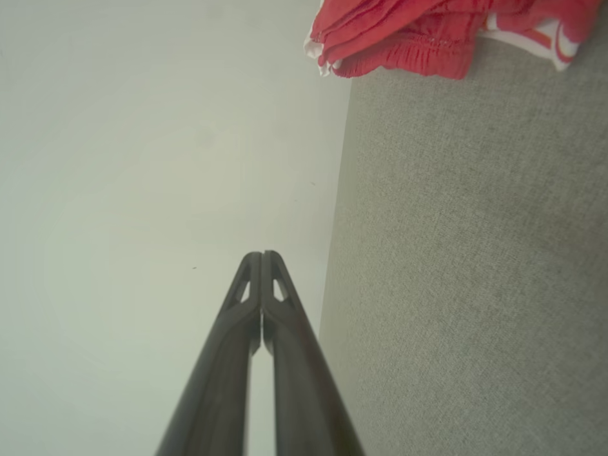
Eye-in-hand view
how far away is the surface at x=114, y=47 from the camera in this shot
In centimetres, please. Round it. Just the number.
49
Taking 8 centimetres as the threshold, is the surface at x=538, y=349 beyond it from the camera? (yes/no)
yes
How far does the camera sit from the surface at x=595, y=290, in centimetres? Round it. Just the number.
13
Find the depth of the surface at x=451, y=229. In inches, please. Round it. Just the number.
8
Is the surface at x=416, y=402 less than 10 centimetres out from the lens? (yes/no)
no
